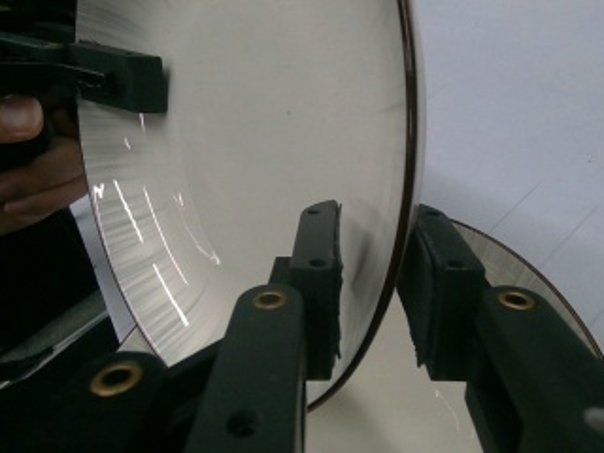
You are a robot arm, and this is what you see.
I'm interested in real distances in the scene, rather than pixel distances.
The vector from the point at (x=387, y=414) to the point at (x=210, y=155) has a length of 12.6 cm.
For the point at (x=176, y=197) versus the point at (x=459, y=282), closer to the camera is the point at (x=459, y=282).
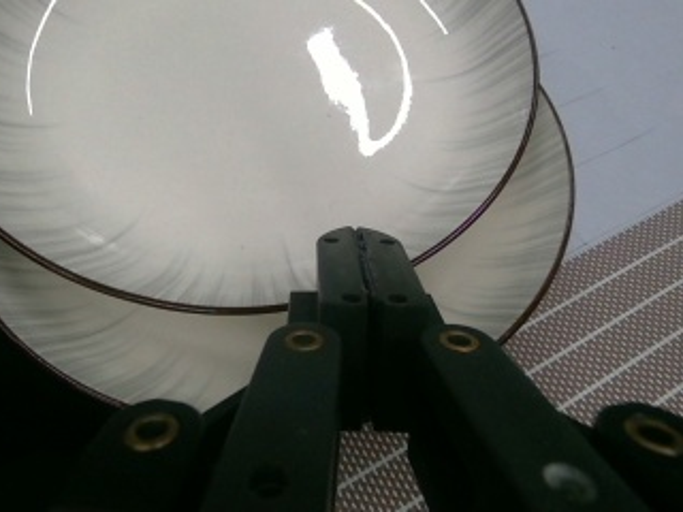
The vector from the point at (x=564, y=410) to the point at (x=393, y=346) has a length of 9.3 cm.
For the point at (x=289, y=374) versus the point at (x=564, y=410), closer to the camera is the point at (x=289, y=374).
